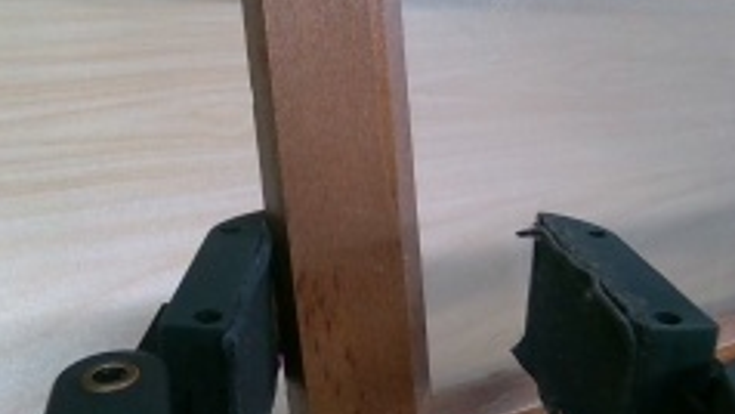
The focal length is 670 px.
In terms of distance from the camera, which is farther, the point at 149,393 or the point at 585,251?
the point at 585,251

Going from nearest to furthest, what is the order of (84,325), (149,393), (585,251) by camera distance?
(149,393)
(585,251)
(84,325)

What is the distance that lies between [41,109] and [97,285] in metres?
0.062

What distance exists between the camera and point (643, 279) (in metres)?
0.082

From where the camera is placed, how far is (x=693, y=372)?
72 mm

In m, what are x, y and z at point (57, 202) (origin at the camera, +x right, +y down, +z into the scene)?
(-0.082, -0.001, 0.175)

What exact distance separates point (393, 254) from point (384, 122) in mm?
18

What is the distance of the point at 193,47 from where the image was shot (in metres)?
0.230

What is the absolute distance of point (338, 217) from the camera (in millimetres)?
89

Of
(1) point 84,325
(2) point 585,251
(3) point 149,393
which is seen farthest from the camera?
(1) point 84,325

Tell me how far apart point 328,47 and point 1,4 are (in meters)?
0.175

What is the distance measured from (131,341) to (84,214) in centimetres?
4.0

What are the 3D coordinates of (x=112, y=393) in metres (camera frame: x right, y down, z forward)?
(-0.024, 0.018, 0.063)

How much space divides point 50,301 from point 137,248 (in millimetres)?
25

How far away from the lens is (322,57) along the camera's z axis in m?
0.087

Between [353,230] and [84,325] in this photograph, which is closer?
[353,230]

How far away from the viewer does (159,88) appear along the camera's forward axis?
0.213 m

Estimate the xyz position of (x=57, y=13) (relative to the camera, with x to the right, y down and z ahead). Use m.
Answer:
(-0.102, -0.063, 0.219)

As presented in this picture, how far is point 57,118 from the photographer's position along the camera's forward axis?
0.631ft

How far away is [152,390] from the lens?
0.208ft

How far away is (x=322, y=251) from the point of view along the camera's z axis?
0.088 meters
